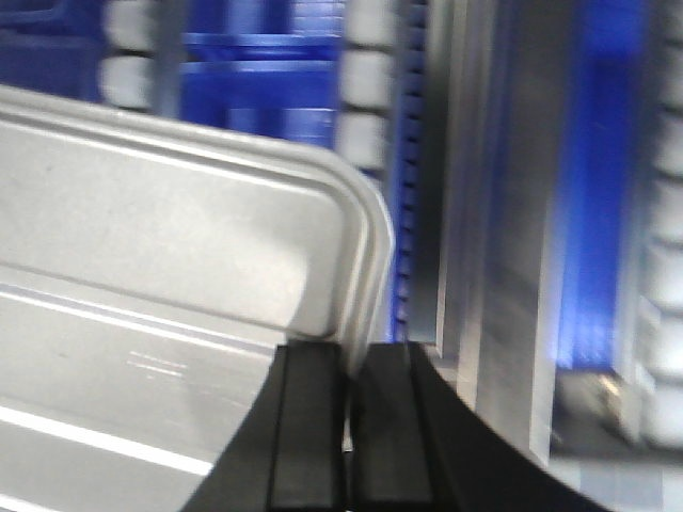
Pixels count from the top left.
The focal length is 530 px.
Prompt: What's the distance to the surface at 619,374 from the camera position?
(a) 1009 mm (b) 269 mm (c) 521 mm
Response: b

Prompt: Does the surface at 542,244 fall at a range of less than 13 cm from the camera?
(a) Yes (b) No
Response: b

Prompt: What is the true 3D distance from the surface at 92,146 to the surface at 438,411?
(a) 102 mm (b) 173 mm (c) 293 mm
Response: a

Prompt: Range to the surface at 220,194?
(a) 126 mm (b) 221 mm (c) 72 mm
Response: a

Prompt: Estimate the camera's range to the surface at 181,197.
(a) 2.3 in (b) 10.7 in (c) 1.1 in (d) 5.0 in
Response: d

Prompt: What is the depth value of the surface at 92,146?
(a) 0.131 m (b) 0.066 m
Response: a

